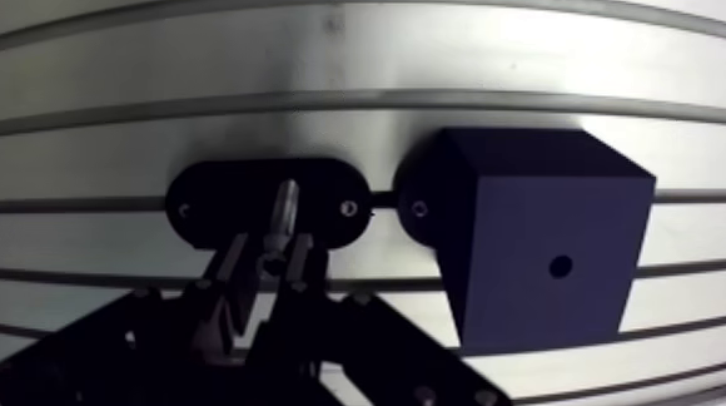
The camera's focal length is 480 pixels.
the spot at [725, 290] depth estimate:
26.5 cm.
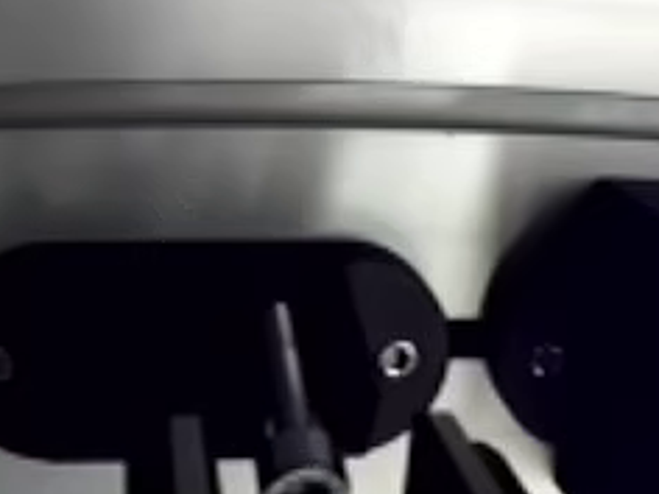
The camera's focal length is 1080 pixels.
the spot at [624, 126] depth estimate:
23.1 cm.
